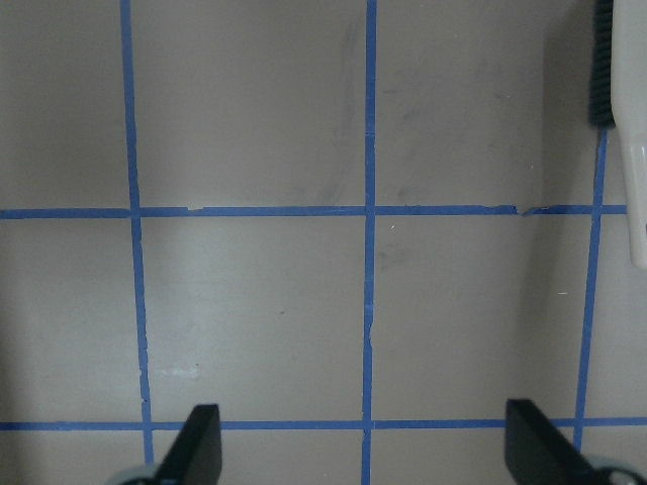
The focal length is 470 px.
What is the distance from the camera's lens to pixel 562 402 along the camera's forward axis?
0.520m

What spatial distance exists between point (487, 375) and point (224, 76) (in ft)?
1.384

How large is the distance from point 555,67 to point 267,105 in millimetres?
293

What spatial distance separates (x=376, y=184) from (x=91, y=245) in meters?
0.304

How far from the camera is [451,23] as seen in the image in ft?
1.518

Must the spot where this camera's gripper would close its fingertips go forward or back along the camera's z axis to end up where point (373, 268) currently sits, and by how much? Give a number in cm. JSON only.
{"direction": "forward", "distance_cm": 33.7}

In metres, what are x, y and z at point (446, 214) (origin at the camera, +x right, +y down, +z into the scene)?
(0.122, -0.026, 0.489)

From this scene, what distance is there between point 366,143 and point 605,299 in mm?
308

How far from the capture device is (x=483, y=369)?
20.23 inches

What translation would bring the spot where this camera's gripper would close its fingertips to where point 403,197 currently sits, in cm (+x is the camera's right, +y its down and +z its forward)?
(6.6, -10.4, 32.7)

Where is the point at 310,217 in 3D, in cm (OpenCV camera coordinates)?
(-2.0, -2.3, 48.8)

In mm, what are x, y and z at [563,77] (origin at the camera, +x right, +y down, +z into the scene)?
(236, -164, 471)

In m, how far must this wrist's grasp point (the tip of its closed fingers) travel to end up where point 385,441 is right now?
0.404

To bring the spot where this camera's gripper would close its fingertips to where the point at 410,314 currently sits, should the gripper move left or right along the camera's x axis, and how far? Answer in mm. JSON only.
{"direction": "right", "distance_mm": 77}

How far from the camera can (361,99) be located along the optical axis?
1.548ft

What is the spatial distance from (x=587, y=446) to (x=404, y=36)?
1.615 ft

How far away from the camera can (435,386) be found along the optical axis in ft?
1.692

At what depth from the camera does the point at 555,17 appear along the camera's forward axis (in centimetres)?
46.3

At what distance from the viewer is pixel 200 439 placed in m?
0.122

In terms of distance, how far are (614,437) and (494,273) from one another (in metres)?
0.240

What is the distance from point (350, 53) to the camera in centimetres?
46.5

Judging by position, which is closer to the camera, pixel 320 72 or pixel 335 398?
pixel 320 72

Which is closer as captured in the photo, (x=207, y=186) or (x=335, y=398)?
(x=207, y=186)

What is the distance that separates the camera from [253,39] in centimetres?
46.2

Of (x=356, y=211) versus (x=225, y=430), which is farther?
(x=225, y=430)
